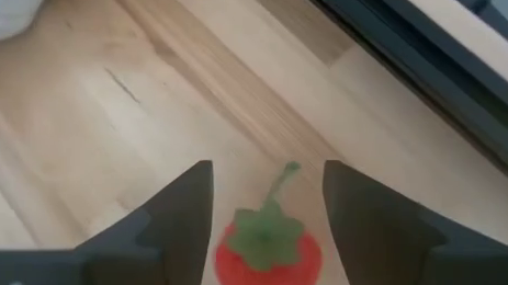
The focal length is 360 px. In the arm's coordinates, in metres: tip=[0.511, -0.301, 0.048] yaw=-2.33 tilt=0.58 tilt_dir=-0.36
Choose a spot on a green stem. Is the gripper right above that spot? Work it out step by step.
Green stem: at (269, 252)
Going straight down, the gripper lands at: (291, 169)
Gap right in the picture ≈ -0.004 m
Gap up in the picture ≈ -0.029 m
Picture right, in the arm's axes = (cos(yaw), sin(yaw)) = (cos(-2.33), sin(-2.33)) = (-0.688, -0.725)
Picture up, in the arm's axes = (-sin(yaw), cos(yaw)) = (0.725, -0.688)
Move = gap right * picture right + gap up * picture up = -0.004 * (-0.688, -0.725) + (-0.029) * (0.725, -0.688) = (-0.018, 0.023) m
Target = tip + move = (0.511, -0.301) + (-0.018, 0.023) = (0.493, -0.278) m
Length of the move = sqrt((-0.018)^2 + 0.023^2) = 0.029 m
Lined up (within 0.02 m)? 0.029 >= 0.02, so no
